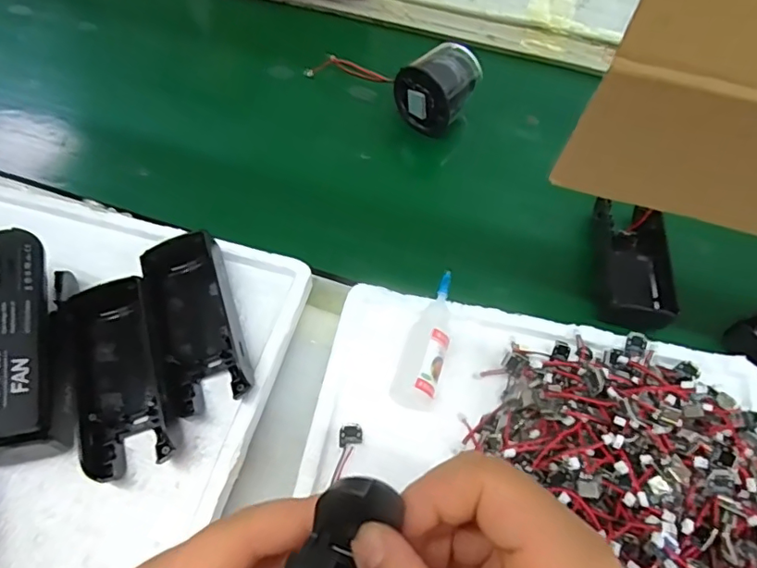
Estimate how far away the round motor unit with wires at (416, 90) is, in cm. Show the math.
Edges: (329, 55), (456, 117)
True size: about 12.5 cm
Size in the image = sqrt((456 - 329)^2 + (117 - 55)^2) = 141 px
Focal length: about 530 px
Distance from the camera = focal length * true size / size in the image = 530 * 12.5 / 141 = 47.0 cm
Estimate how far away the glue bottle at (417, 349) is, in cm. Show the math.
Edges: (451, 271), (406, 406)
True size: about 8.5 cm
Size in the image = sqrt((451 - 406)^2 + (406 - 271)^2) = 142 px
Distance from the camera = focal length * true size / size in the image = 530 * 8.5 / 142 = 31.7 cm
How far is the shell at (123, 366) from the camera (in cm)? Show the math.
Edges: (84, 290), (122, 477)
True size: about 10.7 cm
Size in the image = sqrt((122 - 84)^2 + (477 - 290)^2) = 191 px
Distance from the camera = focal length * true size / size in the image = 530 * 10.7 / 191 = 29.7 cm
